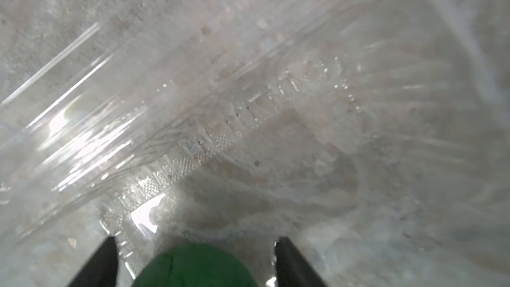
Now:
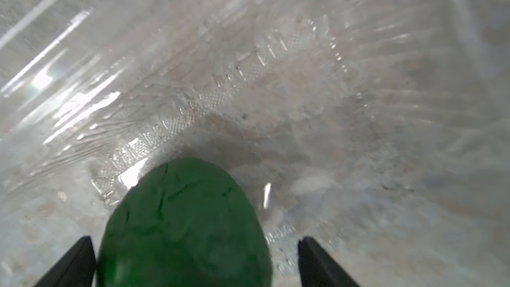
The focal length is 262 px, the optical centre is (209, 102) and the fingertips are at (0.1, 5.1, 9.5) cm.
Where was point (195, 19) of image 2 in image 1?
[209, 70]
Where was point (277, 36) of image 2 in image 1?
[288, 77]
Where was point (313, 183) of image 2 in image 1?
[330, 234]
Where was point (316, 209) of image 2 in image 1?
[335, 261]
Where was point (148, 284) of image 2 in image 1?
out of view
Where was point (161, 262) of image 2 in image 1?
out of view
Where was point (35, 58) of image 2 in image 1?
[50, 106]
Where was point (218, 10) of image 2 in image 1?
[232, 62]
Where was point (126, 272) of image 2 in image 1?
out of view
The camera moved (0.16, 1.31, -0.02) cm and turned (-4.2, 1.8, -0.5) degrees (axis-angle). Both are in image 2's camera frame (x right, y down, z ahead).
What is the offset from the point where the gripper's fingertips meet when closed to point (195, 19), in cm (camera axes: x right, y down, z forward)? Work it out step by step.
Same point in image 1: (209, 70)
Lens distortion: small, but non-square pixels can throw off triangulation
Depth by eye: about 13.5 cm
Right of the camera: about -0.8 cm
Down from the camera: about -4.0 cm
Offset = (right, down, depth) - fingertips = (-0.8, -4.0, 13.5) - (0.1, 5.1, 9.5) = (-0.9, -9.1, 4.0) cm
If I closed now, would that point be between the fingertips? no
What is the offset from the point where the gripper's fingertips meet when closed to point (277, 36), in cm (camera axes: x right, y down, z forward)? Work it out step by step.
Same point in image 1: (288, 77)
Lens distortion: small, but non-square pixels can throw off triangulation
Depth by eye: about 13.3 cm
Right of the camera: about 3.5 cm
Down from the camera: about -3.1 cm
Offset = (right, down, depth) - fingertips = (3.5, -3.1, 13.3) - (0.1, 5.1, 9.5) = (3.4, -8.2, 3.8) cm
If I closed now, would that point be between the fingertips? no
